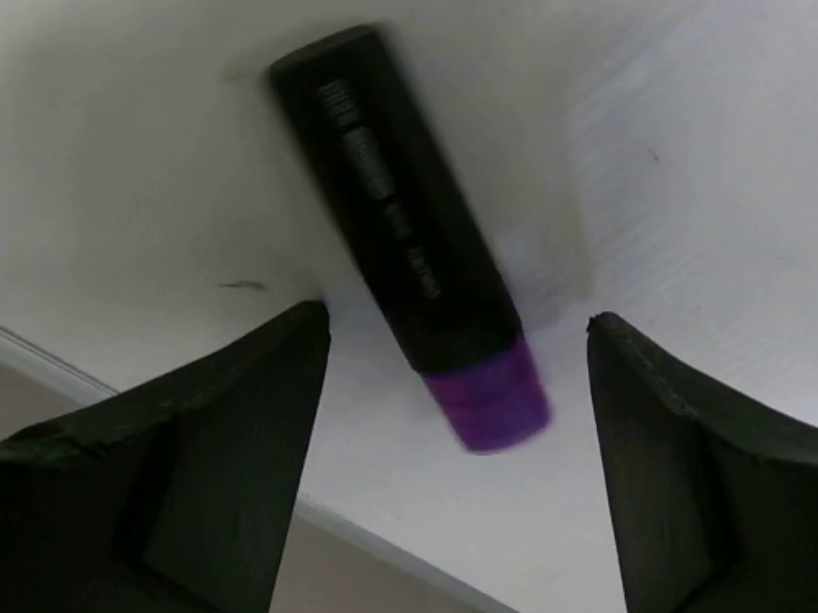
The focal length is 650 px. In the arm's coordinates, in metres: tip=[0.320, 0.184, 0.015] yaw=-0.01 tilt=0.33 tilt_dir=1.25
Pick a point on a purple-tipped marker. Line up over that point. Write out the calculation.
Purple-tipped marker: at (412, 236)
Spot straight below the gripper: (454, 322)
Error right in the image ≈ -0.007 m
Error up in the image ≈ 0.032 m
Image right, in the arm's axes = (cos(yaw), sin(yaw)) = (cos(-0.01), sin(-0.01)) = (1.000, -0.010)
Image up, in the arm's axes = (-sin(yaw), cos(yaw)) = (0.010, 1.000)
Move = error right × image right + error up × image up = -0.007 × (1.000, -0.010) + 0.032 × (0.010, 1.000) = (-0.007, 0.032) m
New position = tip + move = (0.320, 0.184) + (-0.007, 0.032) = (0.313, 0.216) m
Length of the move = √((-0.007)² + 0.032²) = 0.033 m
Lined up already (within 0.02 m)? 0.033 ≥ 0.02, so no
